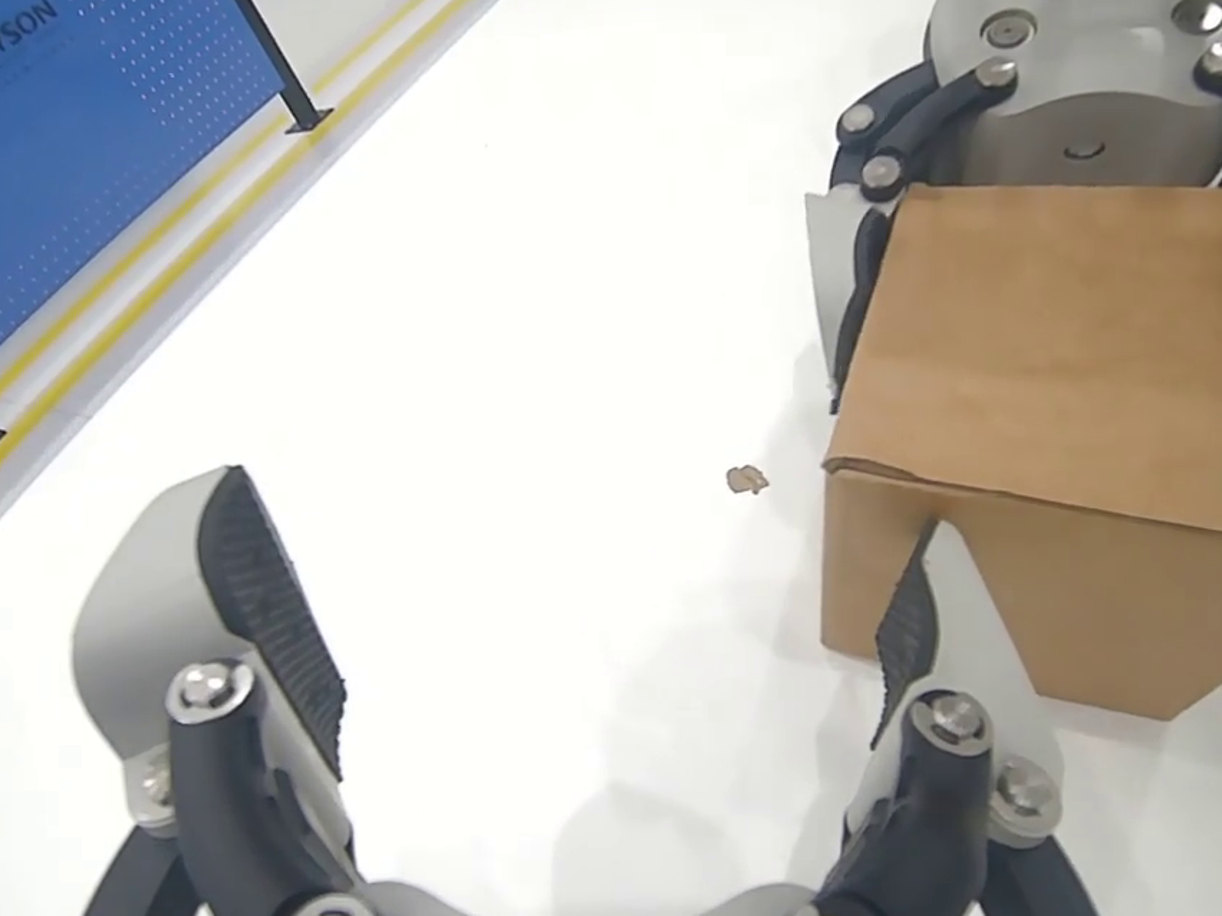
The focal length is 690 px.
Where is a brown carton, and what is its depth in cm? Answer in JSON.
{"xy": [1116, 384], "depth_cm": 11.5}
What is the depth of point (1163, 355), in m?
0.114
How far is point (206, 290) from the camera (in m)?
1.798
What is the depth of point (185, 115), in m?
1.925
